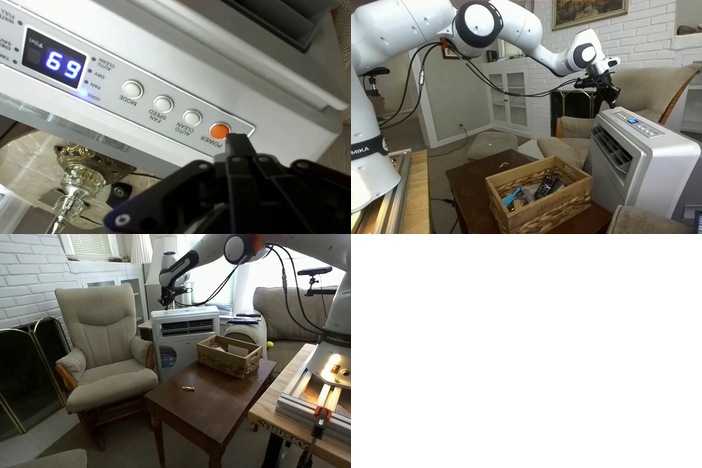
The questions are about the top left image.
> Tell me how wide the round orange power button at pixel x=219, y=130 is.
1.7 centimetres
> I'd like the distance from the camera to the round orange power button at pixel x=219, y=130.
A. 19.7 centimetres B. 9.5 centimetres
A.
